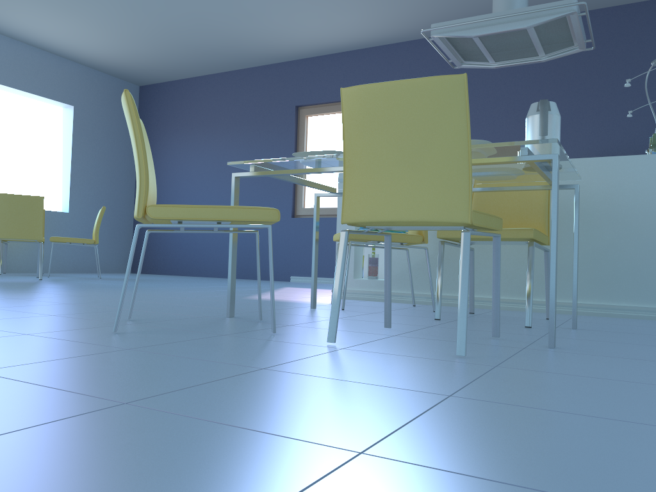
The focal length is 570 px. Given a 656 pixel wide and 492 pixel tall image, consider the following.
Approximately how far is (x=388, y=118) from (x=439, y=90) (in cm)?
15

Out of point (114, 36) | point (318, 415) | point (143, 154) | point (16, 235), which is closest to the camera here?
point (318, 415)

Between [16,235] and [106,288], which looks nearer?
[106,288]

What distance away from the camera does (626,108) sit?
15.7 ft

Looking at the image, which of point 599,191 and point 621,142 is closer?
point 599,191

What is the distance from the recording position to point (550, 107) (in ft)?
6.50

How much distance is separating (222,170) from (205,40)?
1.55 m

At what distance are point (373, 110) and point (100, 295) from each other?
86.8 inches

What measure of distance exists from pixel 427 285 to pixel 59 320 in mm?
2016

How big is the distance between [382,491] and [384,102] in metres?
1.12

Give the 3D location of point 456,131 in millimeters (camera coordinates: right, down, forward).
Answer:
(324, -288, 1432)

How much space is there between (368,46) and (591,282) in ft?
12.9

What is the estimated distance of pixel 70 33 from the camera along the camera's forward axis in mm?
5870

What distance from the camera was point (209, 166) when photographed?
695 centimetres

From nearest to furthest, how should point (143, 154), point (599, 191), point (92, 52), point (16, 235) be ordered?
point (143, 154) < point (599, 191) < point (16, 235) < point (92, 52)

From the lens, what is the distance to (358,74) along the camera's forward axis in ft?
19.7

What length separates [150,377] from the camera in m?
1.03

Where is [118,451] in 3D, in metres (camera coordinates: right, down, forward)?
(-0.23, 0.23, 0.64)

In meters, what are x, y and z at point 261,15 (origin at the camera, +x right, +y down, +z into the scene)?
(-0.62, -2.14, 5.27)

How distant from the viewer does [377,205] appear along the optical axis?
1524mm

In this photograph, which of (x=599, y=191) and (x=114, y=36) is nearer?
(x=599, y=191)

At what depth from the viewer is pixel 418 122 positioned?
146 cm

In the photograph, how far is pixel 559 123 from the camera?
1990mm
